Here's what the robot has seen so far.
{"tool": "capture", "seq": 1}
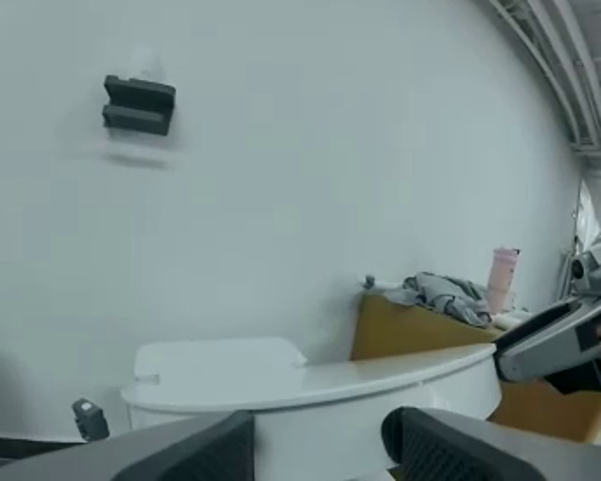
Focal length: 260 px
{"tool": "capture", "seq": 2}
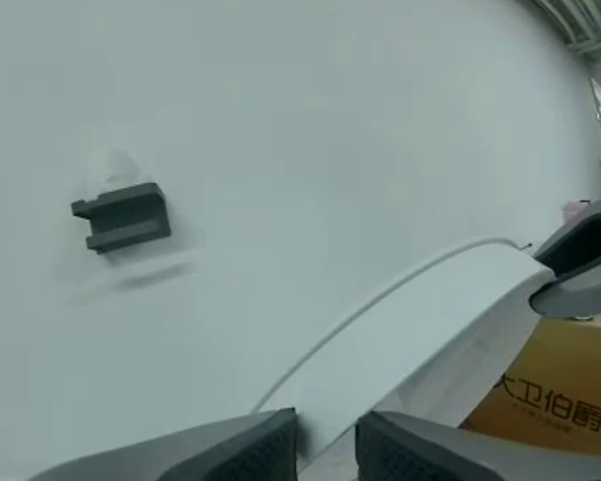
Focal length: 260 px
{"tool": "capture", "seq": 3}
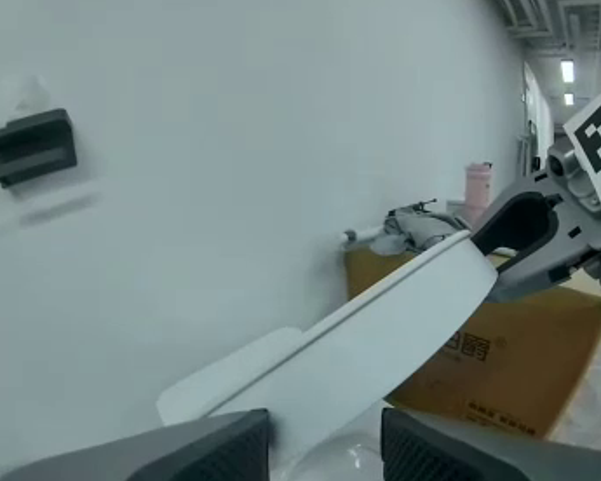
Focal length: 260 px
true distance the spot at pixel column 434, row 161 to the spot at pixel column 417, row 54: 21.3 inches
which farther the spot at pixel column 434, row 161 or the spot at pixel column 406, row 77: the spot at pixel column 434, row 161
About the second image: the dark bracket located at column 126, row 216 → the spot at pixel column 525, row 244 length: 60.4 inches
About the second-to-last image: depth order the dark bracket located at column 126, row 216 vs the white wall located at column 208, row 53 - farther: the white wall
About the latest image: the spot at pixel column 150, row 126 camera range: 22.1 inches
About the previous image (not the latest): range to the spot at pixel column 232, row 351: 23.2 inches
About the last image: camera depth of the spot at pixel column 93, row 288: 20.4 inches
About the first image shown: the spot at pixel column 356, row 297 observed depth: 38.4 inches
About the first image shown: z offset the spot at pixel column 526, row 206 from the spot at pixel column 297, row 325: 30.4 inches
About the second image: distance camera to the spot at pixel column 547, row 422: 16.4 inches
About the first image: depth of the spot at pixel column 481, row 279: 54.6 inches
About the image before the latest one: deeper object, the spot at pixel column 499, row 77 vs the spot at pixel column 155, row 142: the spot at pixel column 499, row 77
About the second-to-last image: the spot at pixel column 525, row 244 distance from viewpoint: 40.0 inches
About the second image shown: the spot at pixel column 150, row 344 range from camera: 21.0 inches
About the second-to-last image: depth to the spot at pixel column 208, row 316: 22.8 inches
